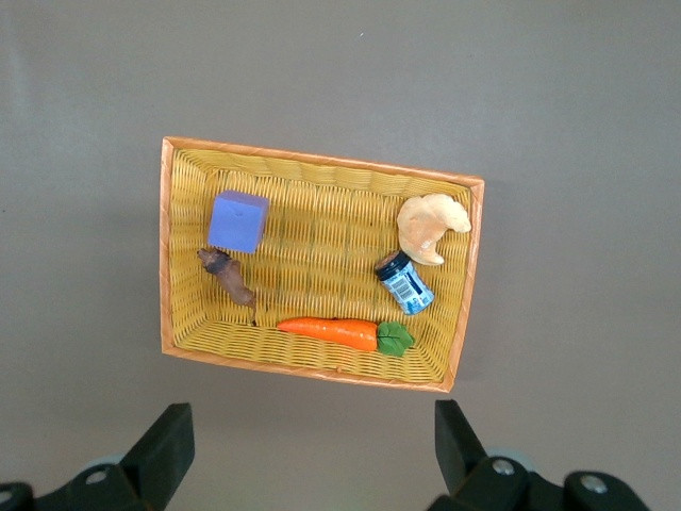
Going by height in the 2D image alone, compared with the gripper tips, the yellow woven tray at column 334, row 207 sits higher.
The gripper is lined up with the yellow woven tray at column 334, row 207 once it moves 0.003 metres to the right and 0.081 metres up.
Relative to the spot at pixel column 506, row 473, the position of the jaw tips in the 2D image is higher.
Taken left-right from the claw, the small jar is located 0.084 metres to the right.
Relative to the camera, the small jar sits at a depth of 0.538 metres.
